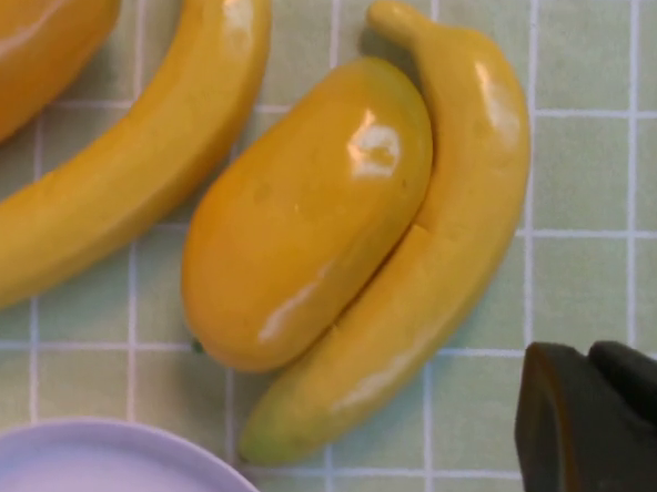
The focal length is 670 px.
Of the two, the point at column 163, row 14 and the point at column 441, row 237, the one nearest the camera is the point at column 441, row 237.
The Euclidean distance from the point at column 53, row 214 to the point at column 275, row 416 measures 10.6 centimetres.
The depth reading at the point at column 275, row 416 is 24.4 centimetres.
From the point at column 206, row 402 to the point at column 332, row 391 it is 6.3 centimetres.
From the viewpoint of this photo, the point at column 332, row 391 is 23.3 centimetres away.
